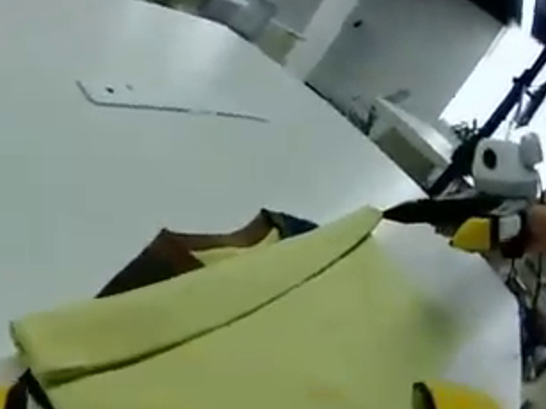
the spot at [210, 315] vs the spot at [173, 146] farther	the spot at [173, 146]
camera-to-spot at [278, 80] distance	87 centimetres
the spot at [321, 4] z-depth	406 centimetres
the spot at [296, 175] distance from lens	48 centimetres
